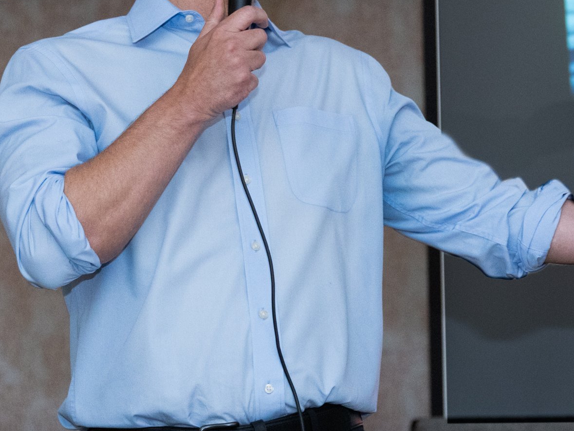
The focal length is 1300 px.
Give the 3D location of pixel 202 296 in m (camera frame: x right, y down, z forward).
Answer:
(-0.11, 0.10, 1.71)

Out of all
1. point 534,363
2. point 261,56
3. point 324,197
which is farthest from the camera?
point 534,363

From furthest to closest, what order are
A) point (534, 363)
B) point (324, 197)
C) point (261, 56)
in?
point (534, 363) > point (324, 197) > point (261, 56)

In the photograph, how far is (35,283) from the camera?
1.61 metres

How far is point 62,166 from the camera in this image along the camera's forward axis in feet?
5.33

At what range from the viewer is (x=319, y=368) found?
172 centimetres

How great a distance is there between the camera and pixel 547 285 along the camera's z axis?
2839 mm

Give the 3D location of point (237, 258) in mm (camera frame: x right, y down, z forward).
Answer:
(-64, 56, 1735)

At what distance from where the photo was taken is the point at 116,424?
5.56 ft

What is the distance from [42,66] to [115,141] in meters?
0.23

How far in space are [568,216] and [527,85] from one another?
109 cm

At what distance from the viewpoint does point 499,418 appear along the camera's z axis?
282 centimetres

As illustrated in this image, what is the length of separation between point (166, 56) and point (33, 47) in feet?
0.62

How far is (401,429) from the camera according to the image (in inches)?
210

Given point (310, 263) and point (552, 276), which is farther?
point (552, 276)

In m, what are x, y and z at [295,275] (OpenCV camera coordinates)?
(0.01, 0.08, 1.74)

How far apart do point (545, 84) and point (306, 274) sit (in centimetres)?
128

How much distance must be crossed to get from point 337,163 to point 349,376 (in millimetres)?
303

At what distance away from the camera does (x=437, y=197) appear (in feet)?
6.37

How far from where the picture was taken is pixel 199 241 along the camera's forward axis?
1735 millimetres

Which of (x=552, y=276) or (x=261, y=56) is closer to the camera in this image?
(x=261, y=56)

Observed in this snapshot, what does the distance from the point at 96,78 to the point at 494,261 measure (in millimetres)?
624

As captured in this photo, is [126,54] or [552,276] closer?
[126,54]
